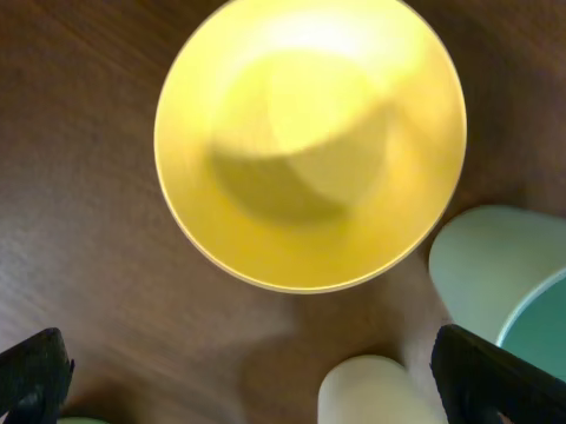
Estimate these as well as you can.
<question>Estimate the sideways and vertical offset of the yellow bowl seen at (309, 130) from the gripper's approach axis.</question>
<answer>Go 1.1 in to the right and 1.0 in up.</answer>
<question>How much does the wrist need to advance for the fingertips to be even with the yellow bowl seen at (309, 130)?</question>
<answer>About 4.7 in, forward only.</answer>
